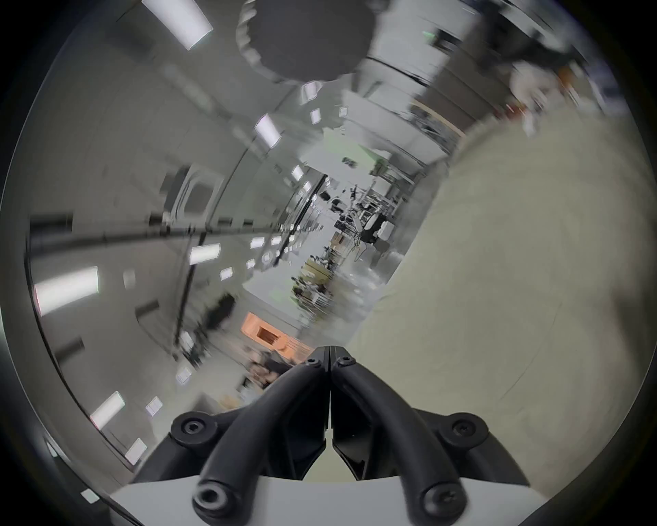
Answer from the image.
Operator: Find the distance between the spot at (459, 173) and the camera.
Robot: about 2.2ft
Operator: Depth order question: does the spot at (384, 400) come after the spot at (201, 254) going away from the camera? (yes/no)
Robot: no
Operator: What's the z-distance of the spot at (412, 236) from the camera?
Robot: about 7.4ft
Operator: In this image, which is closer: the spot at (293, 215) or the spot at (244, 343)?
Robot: the spot at (244, 343)
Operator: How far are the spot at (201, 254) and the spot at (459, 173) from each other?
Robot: about 16.1ft
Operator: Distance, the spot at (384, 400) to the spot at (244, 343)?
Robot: about 24.6ft
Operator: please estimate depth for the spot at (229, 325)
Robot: about 20.6ft
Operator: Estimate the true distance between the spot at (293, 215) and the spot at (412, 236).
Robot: about 19.0ft
